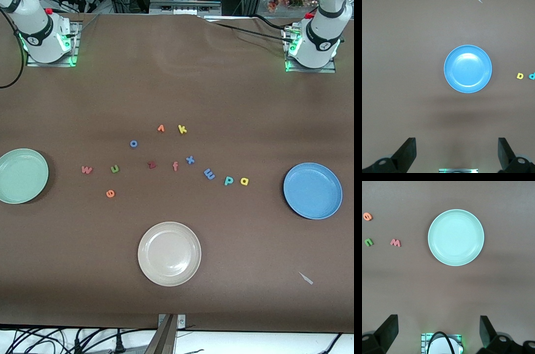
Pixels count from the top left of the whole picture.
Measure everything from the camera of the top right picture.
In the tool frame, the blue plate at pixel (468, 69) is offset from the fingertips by 0.02 m to the right, 0.10 m up and 0.44 m forward.
